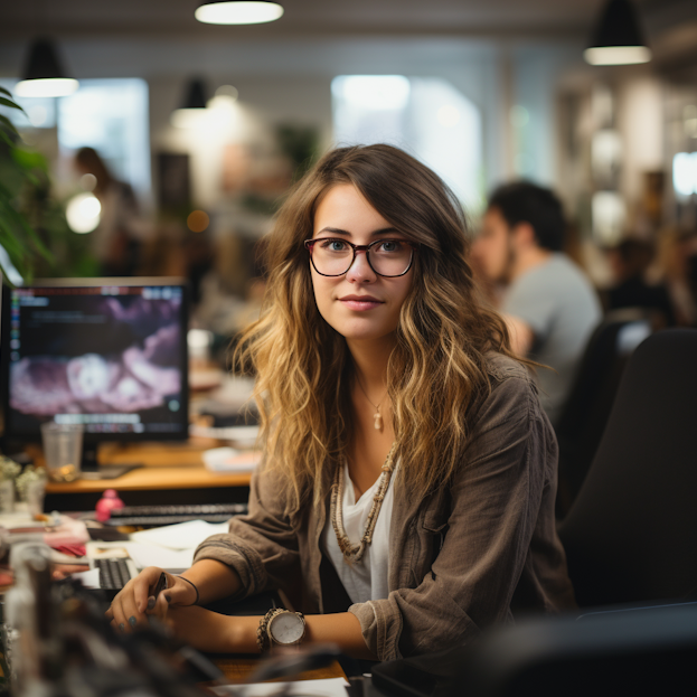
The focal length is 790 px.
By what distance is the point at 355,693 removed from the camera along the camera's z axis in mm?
977

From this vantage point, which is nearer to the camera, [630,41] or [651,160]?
[630,41]

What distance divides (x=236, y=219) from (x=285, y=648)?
808cm

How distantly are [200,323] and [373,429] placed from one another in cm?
442

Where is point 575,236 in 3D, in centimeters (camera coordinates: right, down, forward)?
(163, -80, 568)

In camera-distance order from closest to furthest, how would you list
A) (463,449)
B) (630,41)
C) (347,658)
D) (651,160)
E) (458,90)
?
(347,658), (463,449), (630,41), (651,160), (458,90)

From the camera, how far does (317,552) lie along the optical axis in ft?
4.54

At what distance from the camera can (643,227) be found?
22.6ft

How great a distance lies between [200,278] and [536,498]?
5653 millimetres

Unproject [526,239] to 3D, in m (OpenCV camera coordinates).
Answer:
(0.75, -0.46, 3.33)

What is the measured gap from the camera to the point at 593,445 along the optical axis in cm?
289

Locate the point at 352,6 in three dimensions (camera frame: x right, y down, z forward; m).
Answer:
(0.04, -2.84, 6.56)

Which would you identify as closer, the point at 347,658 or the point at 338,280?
the point at 347,658

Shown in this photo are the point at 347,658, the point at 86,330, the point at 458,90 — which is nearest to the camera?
the point at 347,658

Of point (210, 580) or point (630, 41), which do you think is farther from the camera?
point (630, 41)

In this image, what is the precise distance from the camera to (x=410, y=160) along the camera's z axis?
51.7 inches

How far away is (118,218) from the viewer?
8.05m

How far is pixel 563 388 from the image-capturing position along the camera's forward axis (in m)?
3.35

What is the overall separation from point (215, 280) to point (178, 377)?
200 inches

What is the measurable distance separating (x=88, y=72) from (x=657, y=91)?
5657mm

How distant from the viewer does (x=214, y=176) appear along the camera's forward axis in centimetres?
888

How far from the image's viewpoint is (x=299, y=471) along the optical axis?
1.41 m

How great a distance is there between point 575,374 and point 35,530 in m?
2.06
